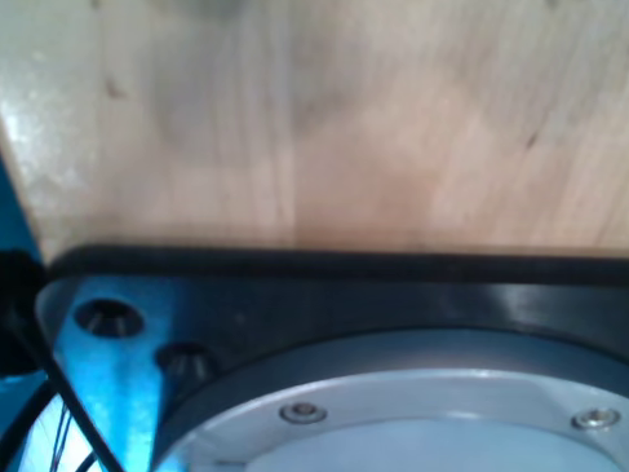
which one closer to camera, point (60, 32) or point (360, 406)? Point (60, 32)
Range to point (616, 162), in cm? Approx. 11.9 cm
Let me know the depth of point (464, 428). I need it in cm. Approx. 13.9 cm
